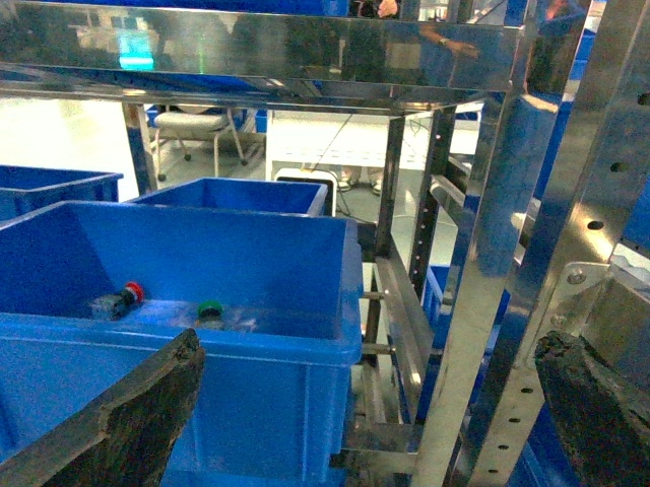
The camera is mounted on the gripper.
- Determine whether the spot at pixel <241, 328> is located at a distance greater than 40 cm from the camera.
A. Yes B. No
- A
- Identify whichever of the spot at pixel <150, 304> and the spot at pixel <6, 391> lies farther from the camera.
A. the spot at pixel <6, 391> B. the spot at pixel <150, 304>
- B
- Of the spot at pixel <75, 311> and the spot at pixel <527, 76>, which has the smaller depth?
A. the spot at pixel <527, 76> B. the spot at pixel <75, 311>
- A
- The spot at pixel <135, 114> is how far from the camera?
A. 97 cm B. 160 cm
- A
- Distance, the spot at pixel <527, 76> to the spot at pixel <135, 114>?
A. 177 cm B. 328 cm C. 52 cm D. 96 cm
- D
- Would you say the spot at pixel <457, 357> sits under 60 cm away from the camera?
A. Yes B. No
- A
